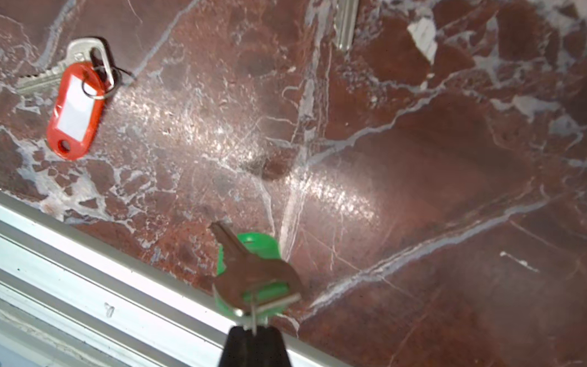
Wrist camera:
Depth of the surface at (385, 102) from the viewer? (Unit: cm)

approximately 15.8 centimeters

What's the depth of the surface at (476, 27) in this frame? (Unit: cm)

approximately 14.5 centimeters

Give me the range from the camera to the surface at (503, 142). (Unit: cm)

approximately 16.1 centimeters

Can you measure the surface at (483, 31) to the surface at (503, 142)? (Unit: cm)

approximately 4.3 centimeters

